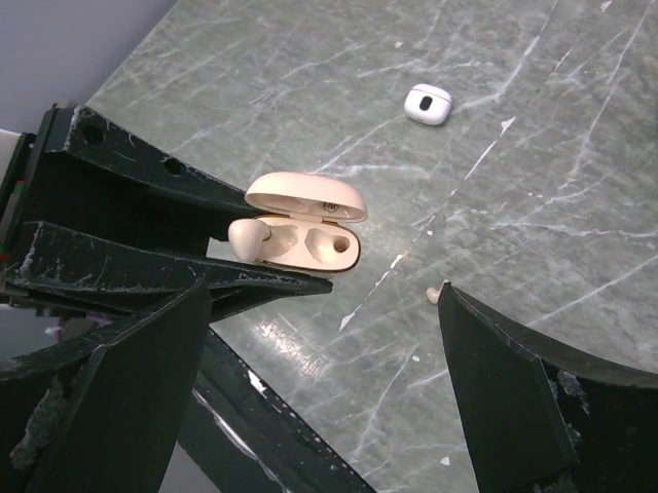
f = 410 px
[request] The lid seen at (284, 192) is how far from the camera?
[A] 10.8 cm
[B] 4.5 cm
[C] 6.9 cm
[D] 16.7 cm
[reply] [D] 16.7 cm
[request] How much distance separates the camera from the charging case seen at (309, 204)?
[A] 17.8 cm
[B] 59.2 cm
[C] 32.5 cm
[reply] [A] 17.8 cm
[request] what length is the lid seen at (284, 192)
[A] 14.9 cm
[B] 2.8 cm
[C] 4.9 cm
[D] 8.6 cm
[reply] [C] 4.9 cm
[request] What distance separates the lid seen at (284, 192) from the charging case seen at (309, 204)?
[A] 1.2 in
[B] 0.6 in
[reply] [B] 0.6 in
